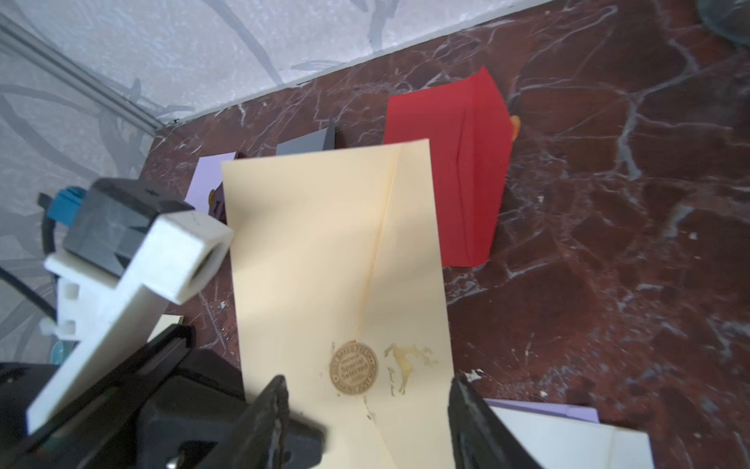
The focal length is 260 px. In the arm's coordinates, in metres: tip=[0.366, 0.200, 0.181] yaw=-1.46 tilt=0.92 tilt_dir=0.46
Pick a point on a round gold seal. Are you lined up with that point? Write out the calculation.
Round gold seal: pixel (352, 368)
Going straight down, the gripper lands at: (408, 375)
Error right in the image ≈ -0.026 m
Error up in the image ≈ 0.004 m
Image right, in the arm's axes = (cos(yaw), sin(yaw)) = (cos(-1.46), sin(-1.46)) = (0.111, -0.994)
Image up, in the arm's axes = (-sin(yaw), cos(yaw)) = (0.994, 0.111)
Move = error right × image right + error up × image up = -0.026 × (0.111, -0.994) + 0.004 × (0.994, 0.111) = (0.001, 0.026) m
Target = tip + move = (0.366, 0.200) + (0.001, 0.026) = (0.367, 0.226) m
Distance to move = √(0.001² + 0.026²) = 0.026 m
Lined up (within 0.02 m)? 0.026 ≥ 0.02, so no
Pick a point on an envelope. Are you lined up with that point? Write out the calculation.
Envelope: pixel (337, 271)
Going straight down, the gripper lands at: (408, 375)
Error right in the image ≈ -0.027 m
Error up in the image ≈ 0.048 m
Image right, in the arm's axes = (cos(yaw), sin(yaw)) = (cos(-1.46), sin(-1.46)) = (0.111, -0.994)
Image up, in the arm's axes = (-sin(yaw), cos(yaw)) = (0.994, 0.111)
Move = error right × image right + error up × image up = -0.027 × (0.111, -0.994) + 0.048 × (0.994, 0.111) = (0.045, 0.032) m
Target = tip + move = (0.366, 0.200) + (0.045, 0.032) = (0.411, 0.232) m
Distance to move = √(0.045² + 0.032²) = 0.055 m
Lined up (within 0.02 m)? 0.055 ≥ 0.02, so no
